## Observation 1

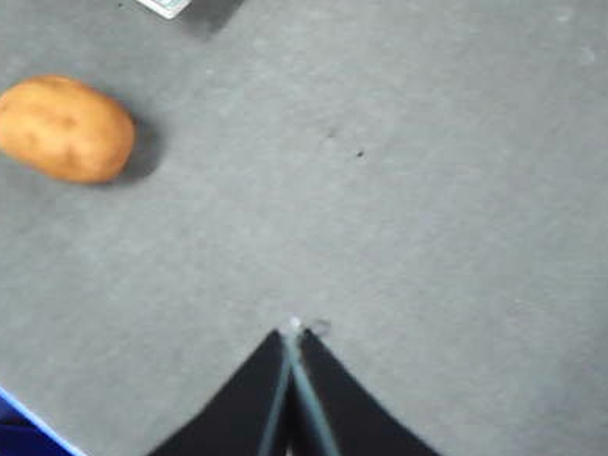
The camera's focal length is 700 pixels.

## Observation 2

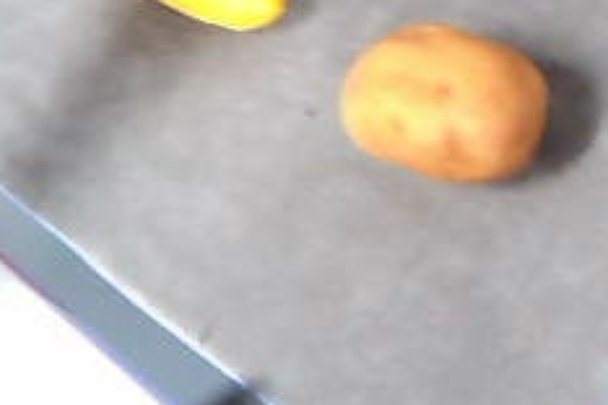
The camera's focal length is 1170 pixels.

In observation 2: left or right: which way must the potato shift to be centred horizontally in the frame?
left
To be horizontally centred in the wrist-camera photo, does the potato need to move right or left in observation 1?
right
